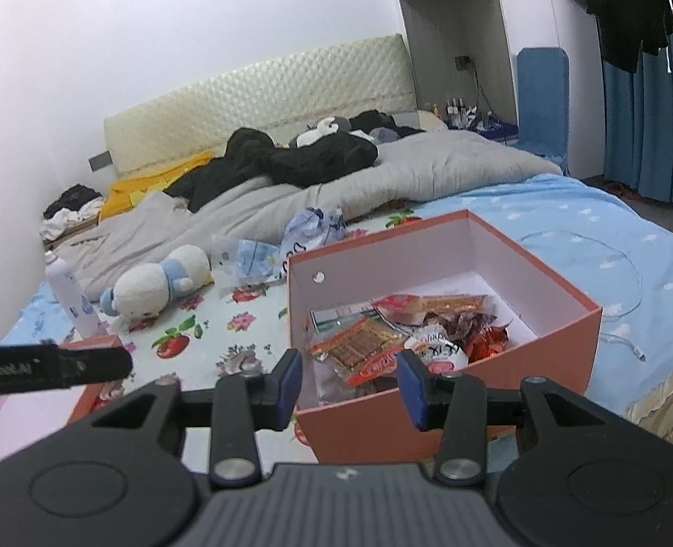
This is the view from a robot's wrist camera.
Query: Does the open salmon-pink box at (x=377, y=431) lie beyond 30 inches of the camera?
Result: No
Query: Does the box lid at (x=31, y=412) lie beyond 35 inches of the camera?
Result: No
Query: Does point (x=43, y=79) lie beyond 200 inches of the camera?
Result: No
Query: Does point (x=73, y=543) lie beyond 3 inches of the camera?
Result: No
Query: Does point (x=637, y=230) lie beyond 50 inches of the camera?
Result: No
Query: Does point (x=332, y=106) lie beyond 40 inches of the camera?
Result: Yes
